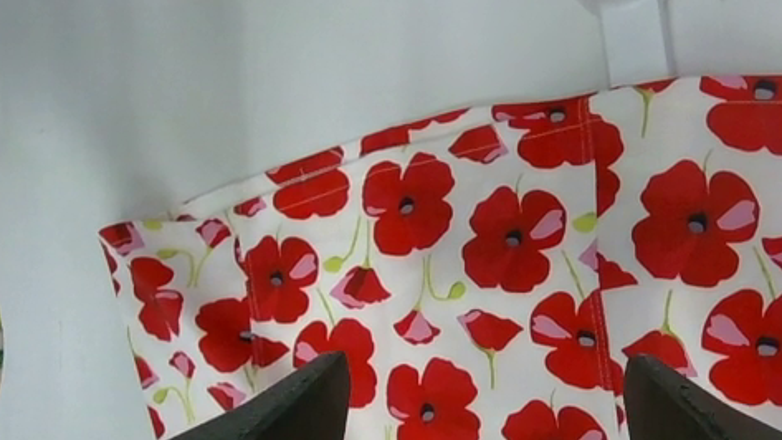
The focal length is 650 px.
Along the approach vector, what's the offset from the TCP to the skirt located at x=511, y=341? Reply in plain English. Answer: Along the gripper's pointing direction, the skirt located at x=511, y=341 lies ahead of the fingertips by 12.9 cm.
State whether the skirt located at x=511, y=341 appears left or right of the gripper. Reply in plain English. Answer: The side of the gripper that the skirt located at x=511, y=341 is on is the right.
